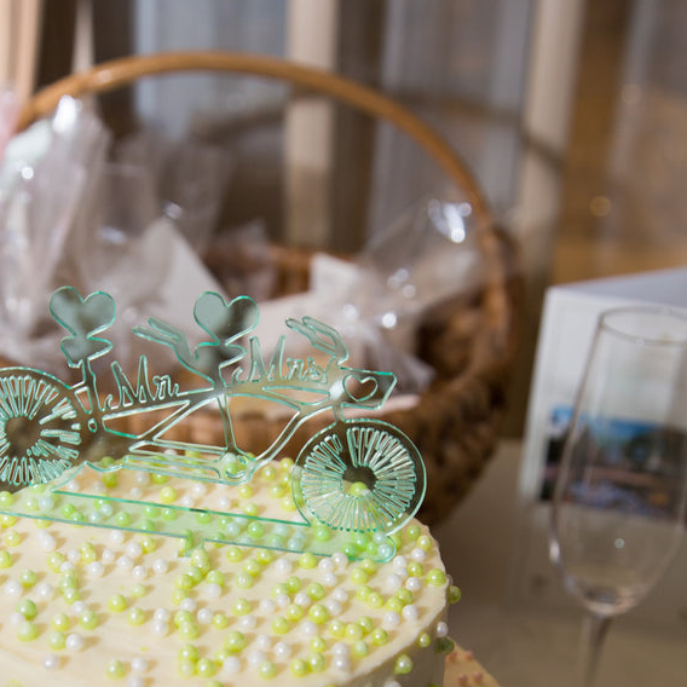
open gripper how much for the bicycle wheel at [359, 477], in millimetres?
37
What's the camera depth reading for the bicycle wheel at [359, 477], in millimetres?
528
